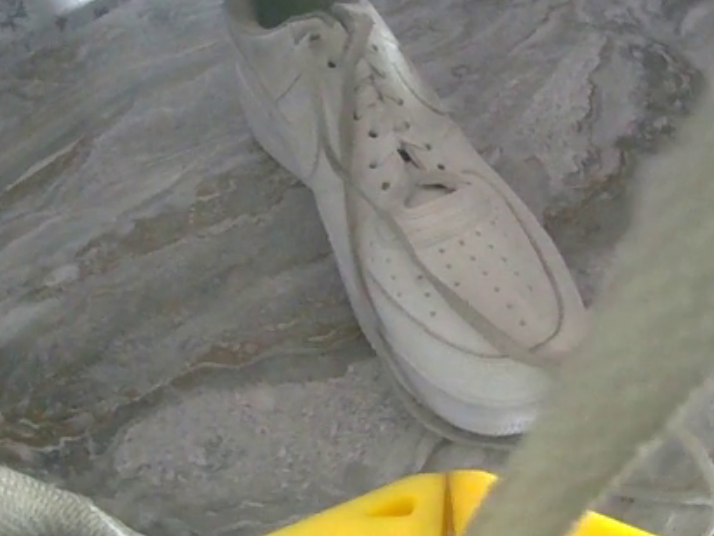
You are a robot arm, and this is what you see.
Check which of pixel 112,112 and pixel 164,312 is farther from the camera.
pixel 112,112
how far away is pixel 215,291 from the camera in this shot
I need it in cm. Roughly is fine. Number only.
35
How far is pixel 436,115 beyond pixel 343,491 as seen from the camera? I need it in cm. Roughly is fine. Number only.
5
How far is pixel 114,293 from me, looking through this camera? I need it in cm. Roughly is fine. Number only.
35
